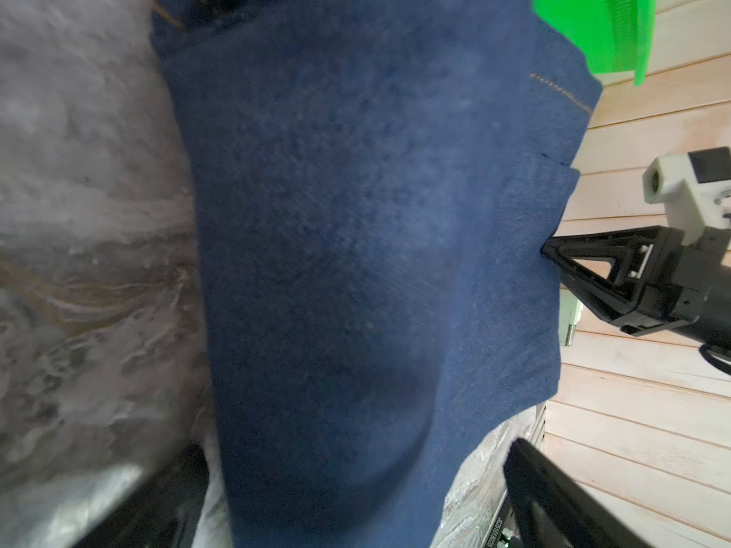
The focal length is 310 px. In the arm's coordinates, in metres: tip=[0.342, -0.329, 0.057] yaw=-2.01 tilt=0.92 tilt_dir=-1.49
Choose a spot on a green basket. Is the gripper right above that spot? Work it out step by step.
Green basket: pixel (609, 27)
Spot straight below the gripper: (273, 417)
Gap right in the image ≈ 0.295 m
Gap up in the image ≈ 0.251 m
Image right, in the arm's axes = (cos(yaw), sin(yaw)) = (cos(-2.01), sin(-2.01)) = (-0.425, -0.905)
Image up, in the arm's axes = (-sin(yaw), cos(yaw)) = (0.905, -0.425)
Move = gap right × image right + gap up × image up = 0.295 × (-0.425, -0.905) + 0.251 × (0.905, -0.425) = (0.102, -0.374) m
Goal = tip + move = (0.342, -0.329) + (0.102, -0.374) = (0.444, -0.703) m
Distance to move = √(0.102² + (-0.374)²) = 0.388 m
Lined up (within 0.02 m)? 0.388 ≥ 0.02, so no
